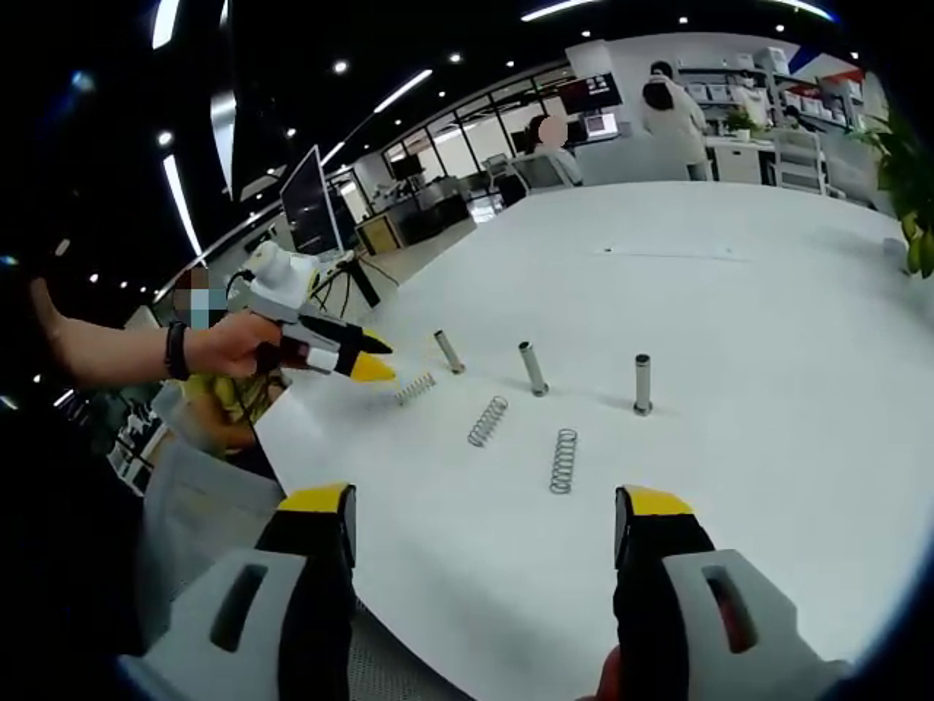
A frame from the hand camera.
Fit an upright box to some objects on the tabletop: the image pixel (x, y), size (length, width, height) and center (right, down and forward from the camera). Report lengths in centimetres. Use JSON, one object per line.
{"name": "metal cylindrical pin", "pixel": [642, 406], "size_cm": [1.3, 0.6, 5.8], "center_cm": [13.7, 3.0, 21.2]}

